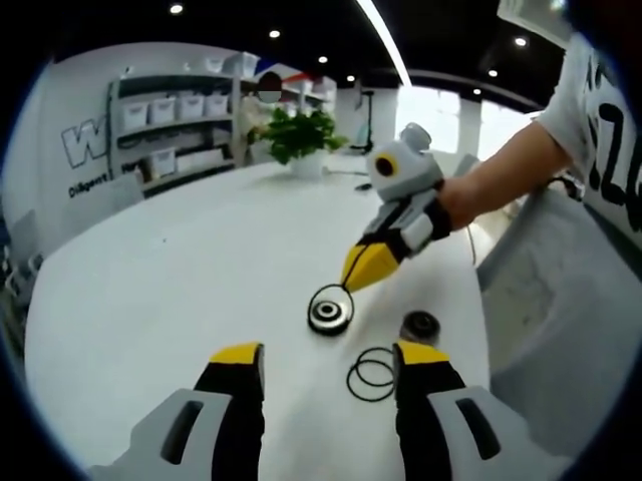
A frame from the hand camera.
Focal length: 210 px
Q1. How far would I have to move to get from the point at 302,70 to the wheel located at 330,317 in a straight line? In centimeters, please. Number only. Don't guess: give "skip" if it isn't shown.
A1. 461

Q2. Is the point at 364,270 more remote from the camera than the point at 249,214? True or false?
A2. False

